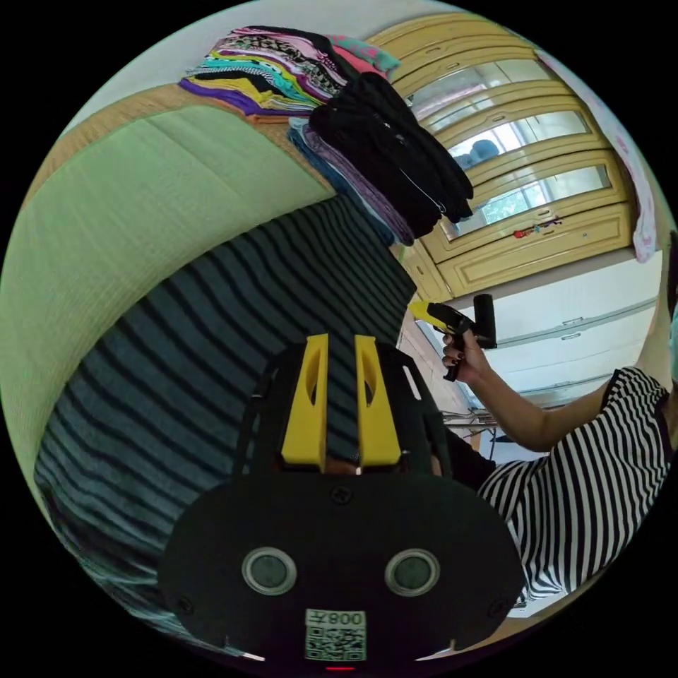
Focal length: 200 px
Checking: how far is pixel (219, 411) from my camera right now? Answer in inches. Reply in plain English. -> The distance between the lens and pixel (219, 411) is 5.7 inches.
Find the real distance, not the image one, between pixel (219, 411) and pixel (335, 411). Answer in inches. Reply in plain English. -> The Euclidean distance from pixel (219, 411) to pixel (335, 411) measures 4.8 inches.
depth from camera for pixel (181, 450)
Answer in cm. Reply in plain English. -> Looking through the camera, pixel (181, 450) is about 11.4 centimeters away.
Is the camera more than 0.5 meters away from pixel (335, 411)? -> No.
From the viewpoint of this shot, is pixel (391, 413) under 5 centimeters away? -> No.
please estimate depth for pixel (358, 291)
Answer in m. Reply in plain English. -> The distance between the lens and pixel (358, 291) is 0.297 meters.
